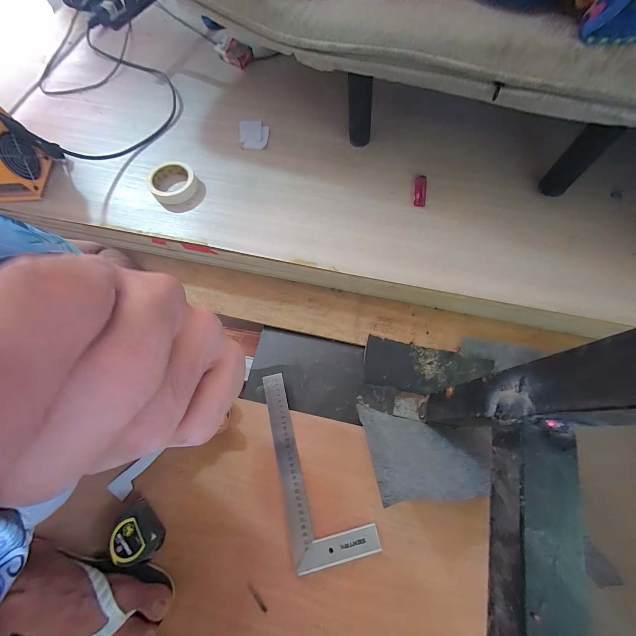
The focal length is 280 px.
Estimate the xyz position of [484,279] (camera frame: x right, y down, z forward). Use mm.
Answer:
(316, -73, 526)

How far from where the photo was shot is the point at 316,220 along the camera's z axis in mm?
587

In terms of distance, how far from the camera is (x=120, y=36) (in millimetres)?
800

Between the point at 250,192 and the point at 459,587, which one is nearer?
the point at 459,587

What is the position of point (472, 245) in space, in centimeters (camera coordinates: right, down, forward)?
(30.2, -14.2, 54.4)

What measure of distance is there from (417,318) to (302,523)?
42.5cm

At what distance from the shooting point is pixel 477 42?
0.394m

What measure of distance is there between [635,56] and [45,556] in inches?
40.92

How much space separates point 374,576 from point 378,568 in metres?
0.013

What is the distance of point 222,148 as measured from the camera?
2.216 ft

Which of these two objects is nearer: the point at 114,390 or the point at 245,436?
the point at 114,390

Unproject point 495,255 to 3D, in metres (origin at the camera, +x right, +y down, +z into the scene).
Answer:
(0.344, -0.121, 0.538)

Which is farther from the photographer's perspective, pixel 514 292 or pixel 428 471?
pixel 514 292

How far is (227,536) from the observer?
0.446m

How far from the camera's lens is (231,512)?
0.456m

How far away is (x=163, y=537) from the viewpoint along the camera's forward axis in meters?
0.431

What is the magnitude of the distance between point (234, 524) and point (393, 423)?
1.033 feet

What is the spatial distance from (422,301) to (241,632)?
62.0cm

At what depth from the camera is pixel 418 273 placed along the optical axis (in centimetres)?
53.5

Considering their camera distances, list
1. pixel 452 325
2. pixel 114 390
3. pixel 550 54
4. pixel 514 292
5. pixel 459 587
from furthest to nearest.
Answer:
pixel 452 325 → pixel 514 292 → pixel 459 587 → pixel 550 54 → pixel 114 390

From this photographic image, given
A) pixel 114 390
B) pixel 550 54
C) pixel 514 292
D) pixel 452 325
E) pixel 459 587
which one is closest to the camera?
pixel 114 390

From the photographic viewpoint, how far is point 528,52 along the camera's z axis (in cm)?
37.5

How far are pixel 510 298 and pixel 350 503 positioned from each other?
1.506 feet
